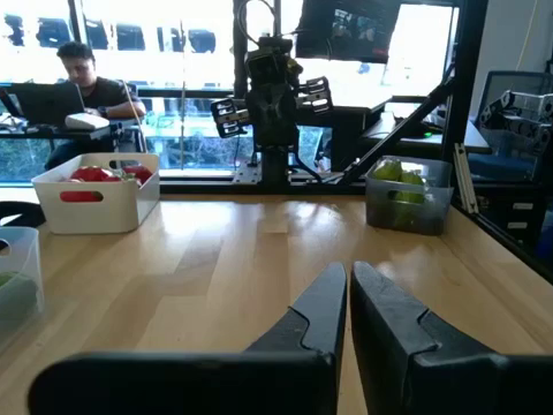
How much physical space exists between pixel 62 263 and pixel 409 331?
54.1cm

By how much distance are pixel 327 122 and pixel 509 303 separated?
0.758m

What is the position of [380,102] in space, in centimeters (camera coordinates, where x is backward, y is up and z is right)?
(-122.2, 35.4, 35.1)

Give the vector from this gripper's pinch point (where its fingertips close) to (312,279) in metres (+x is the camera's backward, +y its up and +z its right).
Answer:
(-0.353, -0.069, 0.024)

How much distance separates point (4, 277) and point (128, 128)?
2572mm

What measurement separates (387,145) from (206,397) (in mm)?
772

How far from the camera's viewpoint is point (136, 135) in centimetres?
294.9

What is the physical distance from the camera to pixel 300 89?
57.9cm

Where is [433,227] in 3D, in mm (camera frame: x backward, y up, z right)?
(-574, -32, 252)

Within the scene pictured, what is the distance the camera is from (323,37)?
109.7 cm

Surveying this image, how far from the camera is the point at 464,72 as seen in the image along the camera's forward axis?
68.4cm

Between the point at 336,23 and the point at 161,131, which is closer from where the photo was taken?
the point at 336,23

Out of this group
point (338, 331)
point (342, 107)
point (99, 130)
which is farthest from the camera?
point (99, 130)

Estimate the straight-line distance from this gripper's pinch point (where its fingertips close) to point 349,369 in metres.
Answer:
0.245

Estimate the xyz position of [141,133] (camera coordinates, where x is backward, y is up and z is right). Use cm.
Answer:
(-298.4, 57.1, -102.9)

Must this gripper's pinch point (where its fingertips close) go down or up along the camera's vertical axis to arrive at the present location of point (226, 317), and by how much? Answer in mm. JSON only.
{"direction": "down", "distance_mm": 94}

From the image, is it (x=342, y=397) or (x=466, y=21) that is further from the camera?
(x=466, y=21)

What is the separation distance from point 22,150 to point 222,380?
390.3 centimetres

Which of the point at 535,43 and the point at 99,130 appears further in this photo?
the point at 535,43

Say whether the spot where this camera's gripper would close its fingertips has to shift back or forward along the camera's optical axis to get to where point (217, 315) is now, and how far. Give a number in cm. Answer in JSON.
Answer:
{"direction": "forward", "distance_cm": 28.9}

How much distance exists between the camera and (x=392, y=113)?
1.389 metres

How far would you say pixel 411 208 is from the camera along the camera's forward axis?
1.881 ft

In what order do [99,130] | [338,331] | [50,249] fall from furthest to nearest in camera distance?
1. [99,130]
2. [50,249]
3. [338,331]

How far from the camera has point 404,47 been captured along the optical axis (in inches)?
132.29

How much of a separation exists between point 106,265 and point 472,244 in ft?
1.724

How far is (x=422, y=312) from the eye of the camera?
0.222 ft

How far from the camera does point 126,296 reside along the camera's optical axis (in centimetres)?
43.3
